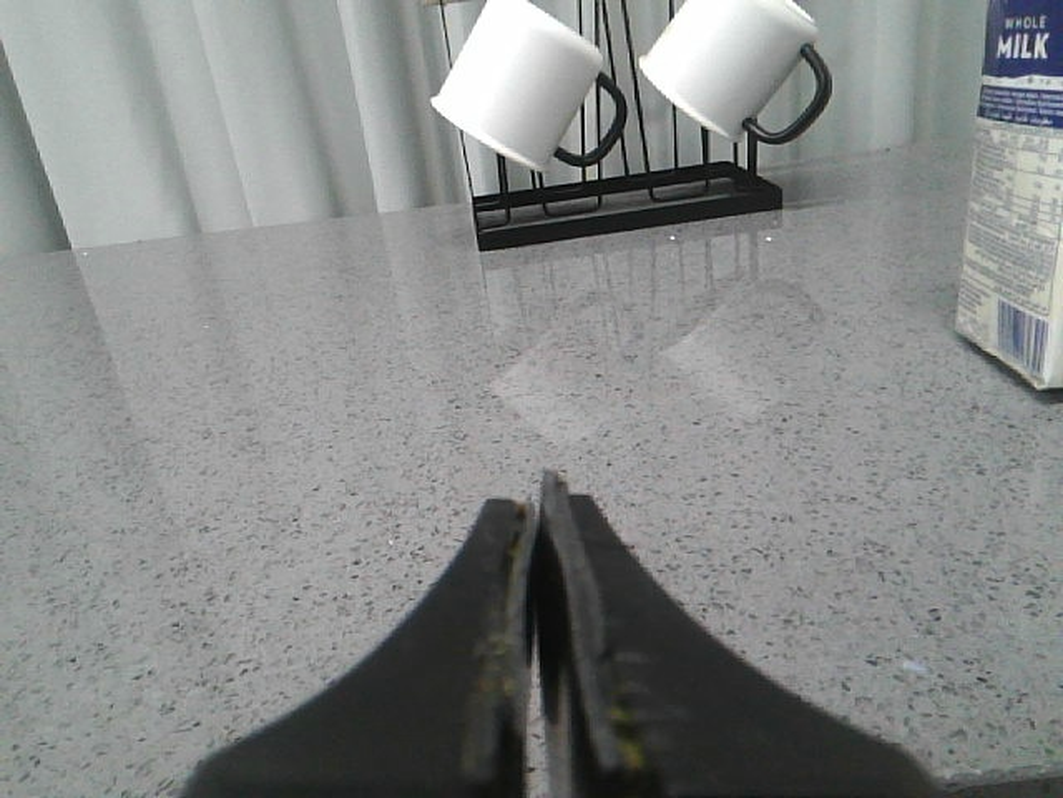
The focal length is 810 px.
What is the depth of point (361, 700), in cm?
6.6
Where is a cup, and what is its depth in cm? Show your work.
Location: (515, 90)
Opposite edges: (498, 151), (576, 34)
Apparent size = sqrt((576 - 498)^2 + (151 - 34)^2) = 141 px
Actual size: about 8.8 cm
Depth = focal length * actual size / apparent size = 810 * 8.8 / 141 = 50.6 cm
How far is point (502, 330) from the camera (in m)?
0.45
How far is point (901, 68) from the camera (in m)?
0.74
